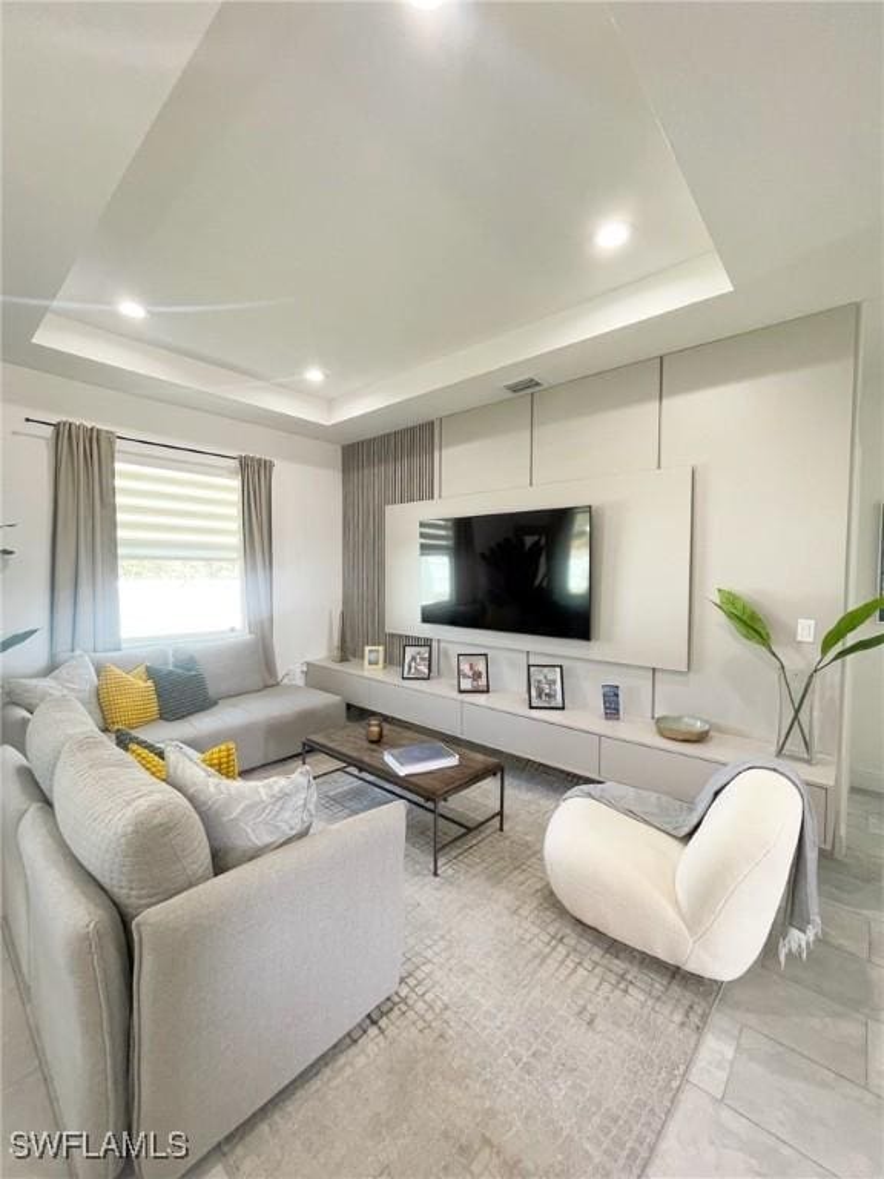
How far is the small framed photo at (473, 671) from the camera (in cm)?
368.2
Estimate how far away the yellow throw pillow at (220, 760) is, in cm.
178.4
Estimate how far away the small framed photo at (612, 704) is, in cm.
298.6
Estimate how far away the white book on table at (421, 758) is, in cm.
249.9
